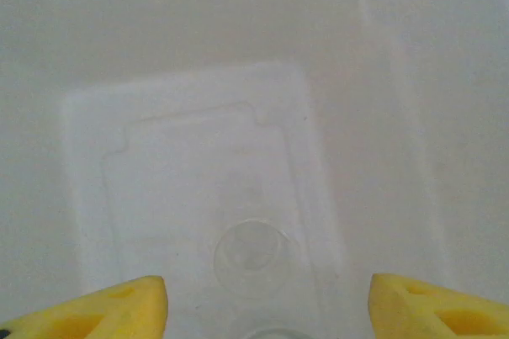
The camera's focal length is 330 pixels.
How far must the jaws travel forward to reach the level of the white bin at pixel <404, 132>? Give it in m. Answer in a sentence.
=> Moving straight along its axis, the tool tip reaches the level of the white bin at pixel <404, 132> after 0.071 metres.
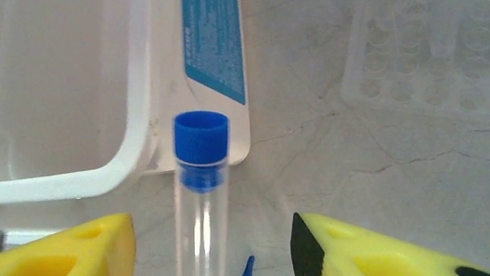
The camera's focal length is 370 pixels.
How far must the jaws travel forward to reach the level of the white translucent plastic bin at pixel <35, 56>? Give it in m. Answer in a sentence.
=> Moving straight along its axis, the tool tip reaches the level of the white translucent plastic bin at pixel <35, 56> after 0.282 metres.
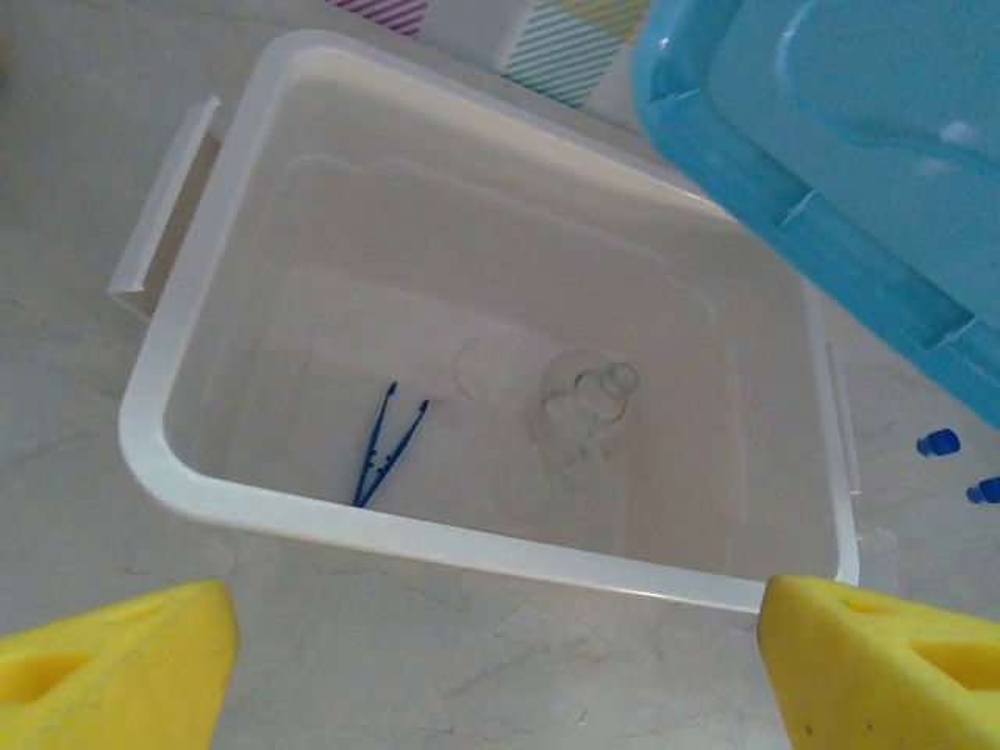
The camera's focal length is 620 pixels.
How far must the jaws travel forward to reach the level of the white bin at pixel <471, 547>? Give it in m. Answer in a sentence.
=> Moving straight along its axis, the tool tip reaches the level of the white bin at pixel <471, 547> after 0.108 metres.
